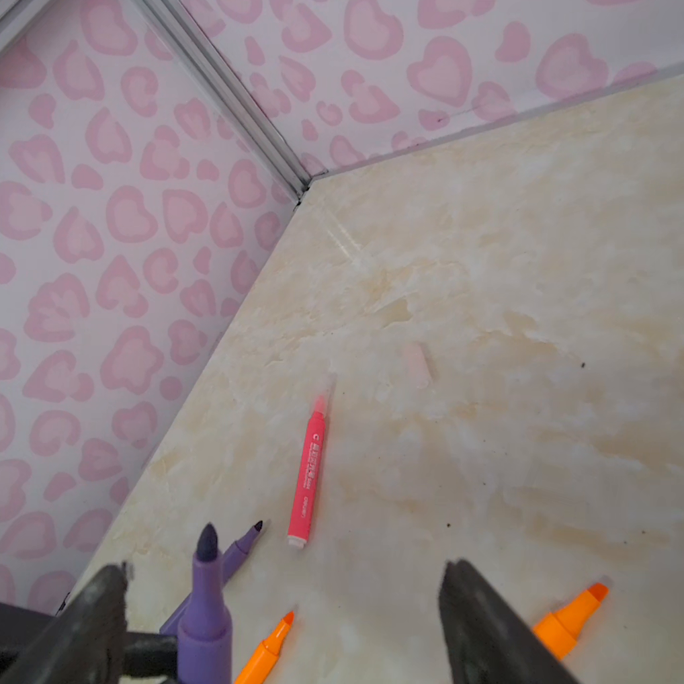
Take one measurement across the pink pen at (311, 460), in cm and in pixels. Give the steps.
True size ≈ 14.2 cm
Opposite edges: (296, 546), (327, 378)
Apparent size = √((327 - 296)² + (546 - 378)²) = 171 px
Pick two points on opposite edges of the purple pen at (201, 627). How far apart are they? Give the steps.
True size ≈ 1.5 cm
Opposite edges: (177, 627), (231, 627)
Apparent size = 231 - 177 = 54 px
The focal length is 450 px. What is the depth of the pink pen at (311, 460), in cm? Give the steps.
Distance = focal length × true size / apparent size = 450 × 14.2 / 171 = 37.4 cm
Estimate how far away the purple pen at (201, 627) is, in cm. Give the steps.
Distance = focal length × true size / apparent size = 450 × 1.5 / 54 = 12.5 cm
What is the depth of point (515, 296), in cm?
33.9
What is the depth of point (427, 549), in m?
0.28
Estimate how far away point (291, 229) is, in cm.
65.4
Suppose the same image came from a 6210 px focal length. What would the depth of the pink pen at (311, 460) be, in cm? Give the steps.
Distance = focal length × true size / apparent size = 6210 × 14.2 / 171 = 515.7 cm
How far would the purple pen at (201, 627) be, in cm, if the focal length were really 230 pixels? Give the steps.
Distance = focal length × true size / apparent size = 230 × 1.5 / 54 = 6.4 cm
